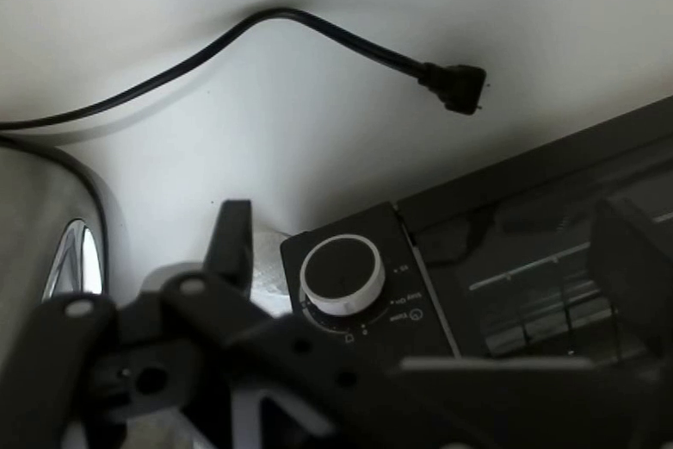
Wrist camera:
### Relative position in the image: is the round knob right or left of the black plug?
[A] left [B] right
[A] left

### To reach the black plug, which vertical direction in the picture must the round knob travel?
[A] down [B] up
[B] up

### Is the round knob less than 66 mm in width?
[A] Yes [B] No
[A] Yes

